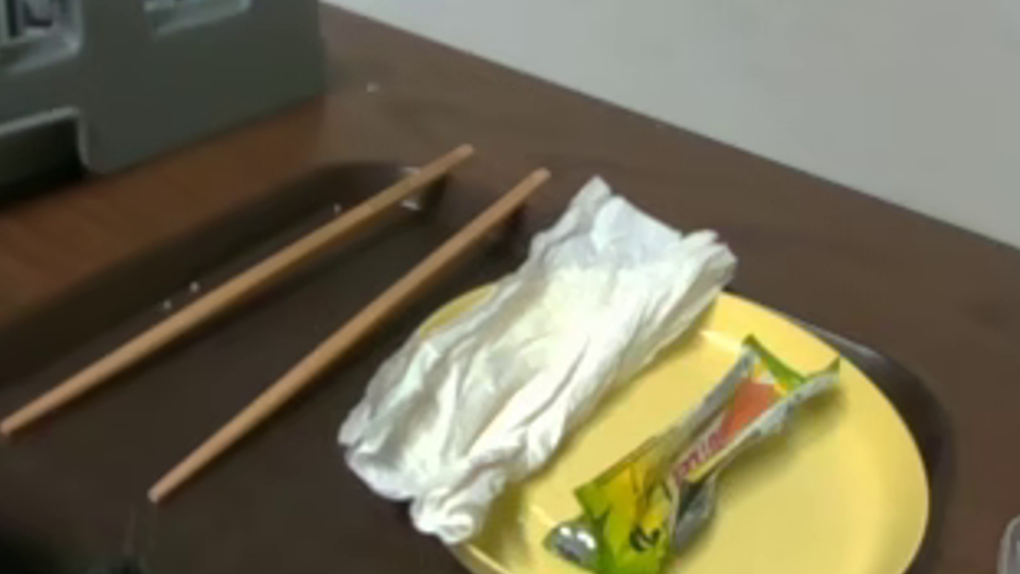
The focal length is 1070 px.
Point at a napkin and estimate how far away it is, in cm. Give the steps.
Location: (490, 385)
Edge pixels: (485, 300), (589, 409)
Size in pixels = sqrt((589 - 485)**2 + (409 - 300)**2) = 151 px
Physical size ~ 5.3 cm
Distance = focal length * physical size / size in pixels = 1070 * 5.3 / 151 = 37.6 cm
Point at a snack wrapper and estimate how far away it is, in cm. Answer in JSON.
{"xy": [651, 500], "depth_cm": 33.5}
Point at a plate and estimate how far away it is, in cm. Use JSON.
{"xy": [808, 542], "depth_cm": 35.0}
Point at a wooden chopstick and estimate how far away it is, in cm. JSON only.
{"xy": [359, 218], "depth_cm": 44.3}
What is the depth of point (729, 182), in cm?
59.3
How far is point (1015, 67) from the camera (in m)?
0.571
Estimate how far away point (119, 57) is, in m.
0.445
